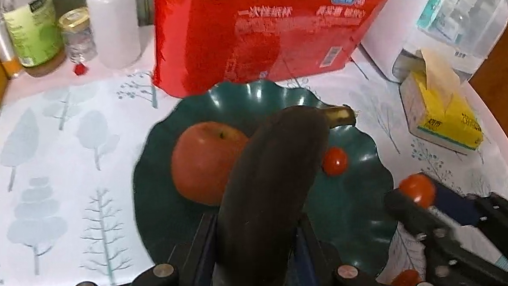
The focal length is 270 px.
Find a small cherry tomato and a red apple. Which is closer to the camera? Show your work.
Small cherry tomato: at (335, 161), depth ≈ 24.9 cm
Red apple: at (205, 161), depth ≈ 18.8 cm
Compare the depths: 18.8 < 24.9
Answer: red apple
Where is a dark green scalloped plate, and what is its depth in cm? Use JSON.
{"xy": [352, 207], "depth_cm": 24.5}
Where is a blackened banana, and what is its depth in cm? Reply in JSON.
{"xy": [270, 207], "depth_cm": 10.2}
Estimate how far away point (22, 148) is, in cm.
22.2
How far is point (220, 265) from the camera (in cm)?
10.5
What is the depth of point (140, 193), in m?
0.201
